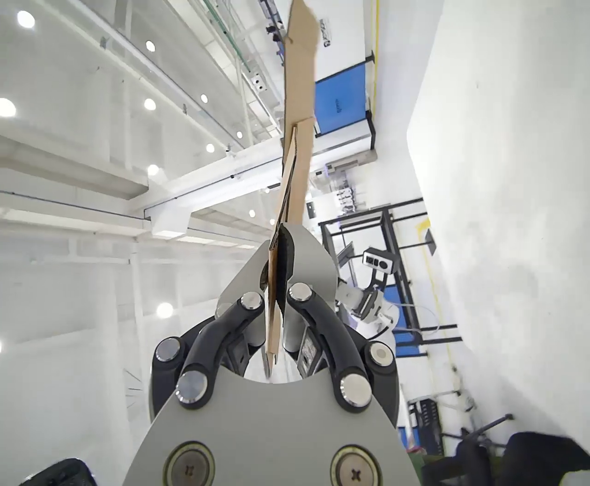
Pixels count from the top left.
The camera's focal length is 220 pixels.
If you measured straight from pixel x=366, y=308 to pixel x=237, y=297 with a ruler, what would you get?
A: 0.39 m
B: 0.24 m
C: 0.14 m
A: 0.39 m
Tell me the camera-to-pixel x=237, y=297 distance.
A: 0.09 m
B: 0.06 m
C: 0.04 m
A: 0.09 m
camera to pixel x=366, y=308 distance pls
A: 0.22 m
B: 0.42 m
B: 0.42 m
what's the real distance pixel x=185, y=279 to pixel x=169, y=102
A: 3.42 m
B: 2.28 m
A: 3.42 m
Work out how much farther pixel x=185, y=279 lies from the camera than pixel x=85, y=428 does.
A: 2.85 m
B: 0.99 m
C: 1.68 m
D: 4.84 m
C: 1.68 m
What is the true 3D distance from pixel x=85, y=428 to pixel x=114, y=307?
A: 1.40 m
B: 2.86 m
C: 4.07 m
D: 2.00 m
A: 1.40 m
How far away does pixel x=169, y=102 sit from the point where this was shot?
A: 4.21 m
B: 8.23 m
A: 4.21 m
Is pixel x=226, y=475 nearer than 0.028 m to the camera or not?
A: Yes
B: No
B: No
